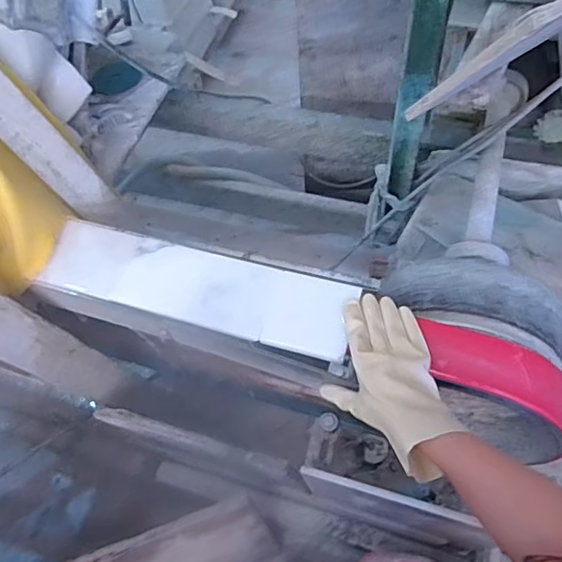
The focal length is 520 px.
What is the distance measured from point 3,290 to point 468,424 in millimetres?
715

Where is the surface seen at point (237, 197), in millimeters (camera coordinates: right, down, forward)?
(-133, -258, 1613)

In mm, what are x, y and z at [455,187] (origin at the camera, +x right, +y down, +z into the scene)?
(353, -189, 1057)

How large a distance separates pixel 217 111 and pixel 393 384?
1.002 m

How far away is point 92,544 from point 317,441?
79.2 cm

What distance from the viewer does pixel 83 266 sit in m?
0.701

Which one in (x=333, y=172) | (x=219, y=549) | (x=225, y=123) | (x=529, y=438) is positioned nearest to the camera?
(x=529, y=438)

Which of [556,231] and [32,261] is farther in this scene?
[556,231]

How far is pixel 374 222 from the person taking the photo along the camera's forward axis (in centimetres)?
116.8

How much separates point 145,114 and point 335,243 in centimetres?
79.7

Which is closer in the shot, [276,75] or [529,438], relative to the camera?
[529,438]

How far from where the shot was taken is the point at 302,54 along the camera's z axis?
4.355 feet

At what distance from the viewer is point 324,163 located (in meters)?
1.690

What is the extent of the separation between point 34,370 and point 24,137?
30.8cm

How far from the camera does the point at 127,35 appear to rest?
3.904 ft

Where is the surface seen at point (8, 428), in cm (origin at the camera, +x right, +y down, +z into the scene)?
(-63.5, 34.4, 122.2)

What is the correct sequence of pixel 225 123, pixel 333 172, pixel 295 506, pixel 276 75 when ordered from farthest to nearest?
1. pixel 276 75
2. pixel 333 172
3. pixel 225 123
4. pixel 295 506

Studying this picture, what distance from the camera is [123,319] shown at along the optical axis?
69.7cm

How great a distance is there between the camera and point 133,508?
4.218ft

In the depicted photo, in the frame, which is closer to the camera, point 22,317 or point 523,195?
point 22,317

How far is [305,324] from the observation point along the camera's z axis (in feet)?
2.114

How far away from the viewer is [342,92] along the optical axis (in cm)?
145.0

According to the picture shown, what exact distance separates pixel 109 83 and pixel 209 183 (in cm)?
61.9
